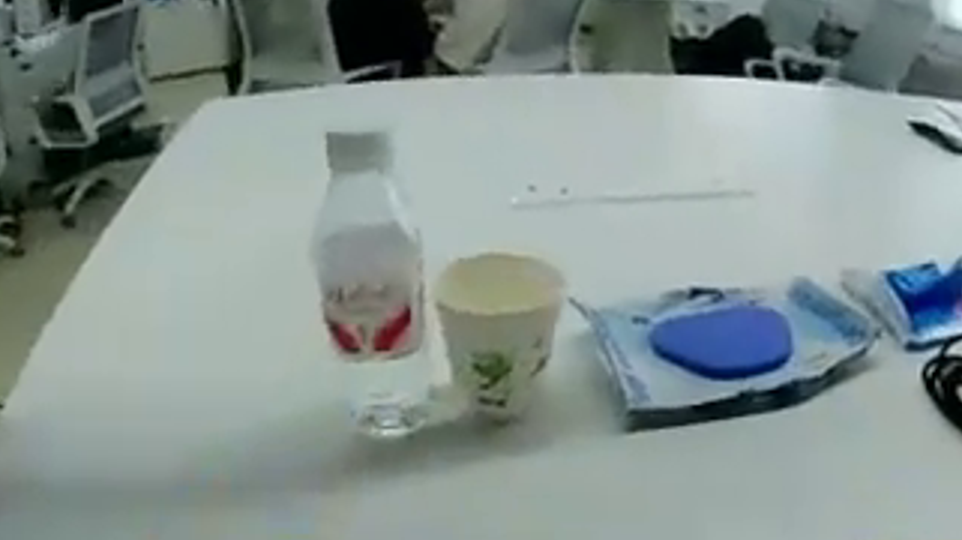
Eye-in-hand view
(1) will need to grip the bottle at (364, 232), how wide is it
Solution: Something like 0.050 m.
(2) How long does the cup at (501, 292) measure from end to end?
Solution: around 0.097 m
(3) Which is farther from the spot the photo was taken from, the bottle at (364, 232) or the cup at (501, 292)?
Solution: It's the cup.
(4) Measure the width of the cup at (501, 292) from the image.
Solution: That'd be about 0.058 m.
